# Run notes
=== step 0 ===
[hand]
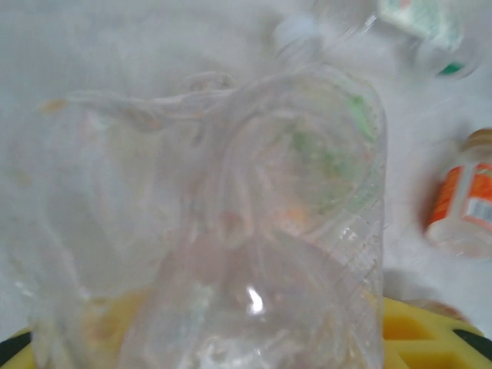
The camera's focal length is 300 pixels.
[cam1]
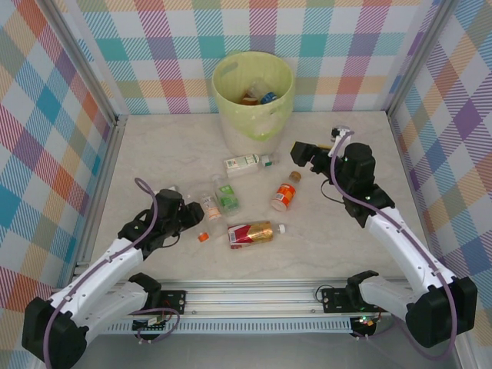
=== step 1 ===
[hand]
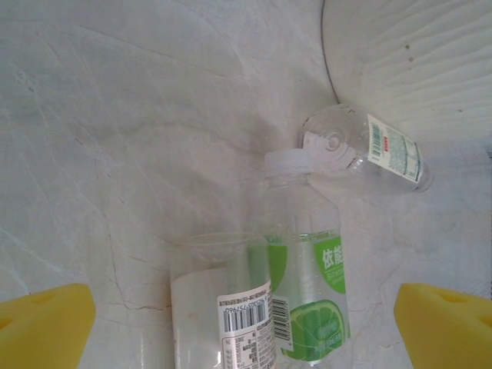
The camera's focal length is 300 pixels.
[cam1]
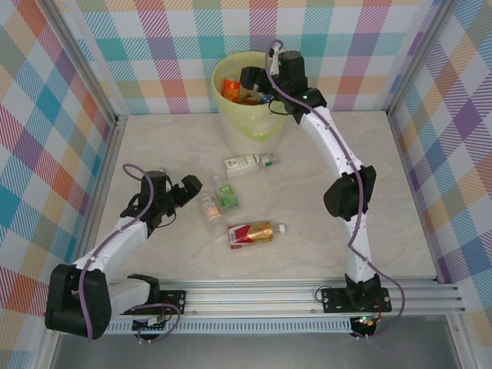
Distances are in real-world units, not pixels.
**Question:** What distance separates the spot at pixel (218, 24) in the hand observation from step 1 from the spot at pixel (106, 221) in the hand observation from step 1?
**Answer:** 6.5 in

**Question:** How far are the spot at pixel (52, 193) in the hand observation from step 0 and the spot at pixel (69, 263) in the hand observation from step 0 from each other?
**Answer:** 1.6 in

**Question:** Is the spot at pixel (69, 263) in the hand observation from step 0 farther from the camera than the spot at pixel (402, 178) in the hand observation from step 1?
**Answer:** no

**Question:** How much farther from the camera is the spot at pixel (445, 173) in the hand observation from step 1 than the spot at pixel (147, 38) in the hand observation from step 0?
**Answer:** 12.8 in

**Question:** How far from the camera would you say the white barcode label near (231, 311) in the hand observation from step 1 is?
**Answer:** 5.9 in

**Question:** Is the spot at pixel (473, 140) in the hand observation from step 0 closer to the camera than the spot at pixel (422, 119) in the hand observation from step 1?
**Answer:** no

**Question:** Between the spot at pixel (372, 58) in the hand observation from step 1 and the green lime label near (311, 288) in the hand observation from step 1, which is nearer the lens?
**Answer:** the green lime label near (311, 288) in the hand observation from step 1

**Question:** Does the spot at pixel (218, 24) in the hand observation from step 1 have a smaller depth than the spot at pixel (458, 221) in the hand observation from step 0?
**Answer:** yes

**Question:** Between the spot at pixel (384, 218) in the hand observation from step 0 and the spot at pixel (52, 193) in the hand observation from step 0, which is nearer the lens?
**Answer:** the spot at pixel (52, 193) in the hand observation from step 0

